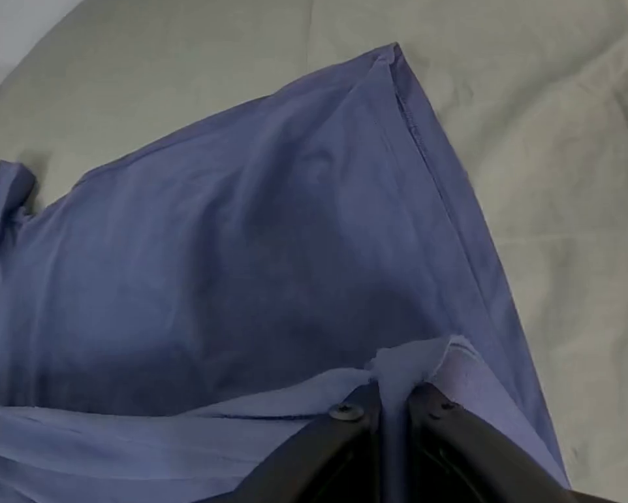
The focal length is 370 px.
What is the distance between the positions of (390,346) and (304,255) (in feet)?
0.216

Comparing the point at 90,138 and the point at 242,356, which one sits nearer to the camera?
the point at 242,356

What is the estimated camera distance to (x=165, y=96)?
298 mm

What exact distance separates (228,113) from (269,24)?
4.18 inches

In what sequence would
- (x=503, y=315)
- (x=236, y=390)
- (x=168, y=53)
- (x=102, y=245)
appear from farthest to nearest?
1. (x=168, y=53)
2. (x=102, y=245)
3. (x=236, y=390)
4. (x=503, y=315)

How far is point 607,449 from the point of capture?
0.120 metres

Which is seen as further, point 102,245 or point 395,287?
point 102,245

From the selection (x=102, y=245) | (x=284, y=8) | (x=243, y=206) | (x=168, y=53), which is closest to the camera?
(x=243, y=206)

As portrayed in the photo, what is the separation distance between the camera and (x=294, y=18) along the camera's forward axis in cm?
27.6

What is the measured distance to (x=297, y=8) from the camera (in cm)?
28.1

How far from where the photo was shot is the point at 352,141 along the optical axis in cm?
20.5

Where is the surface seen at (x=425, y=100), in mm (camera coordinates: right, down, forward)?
(64, -90, 201)

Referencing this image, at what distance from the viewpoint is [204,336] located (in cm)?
20.7

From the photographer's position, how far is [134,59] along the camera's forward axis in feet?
1.146

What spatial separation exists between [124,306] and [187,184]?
0.092 metres

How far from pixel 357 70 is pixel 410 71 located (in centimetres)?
3.4

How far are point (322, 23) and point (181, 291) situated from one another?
224 mm

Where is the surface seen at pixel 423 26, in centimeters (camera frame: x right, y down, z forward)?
(7.2, -16.3, 22.8)

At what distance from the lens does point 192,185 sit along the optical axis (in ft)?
0.781

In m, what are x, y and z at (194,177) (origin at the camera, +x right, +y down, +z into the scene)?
(-0.081, -0.047, 0.240)

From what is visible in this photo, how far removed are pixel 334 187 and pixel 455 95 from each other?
9.4 cm

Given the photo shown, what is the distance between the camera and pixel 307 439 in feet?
0.262

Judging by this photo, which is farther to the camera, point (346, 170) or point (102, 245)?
point (102, 245)
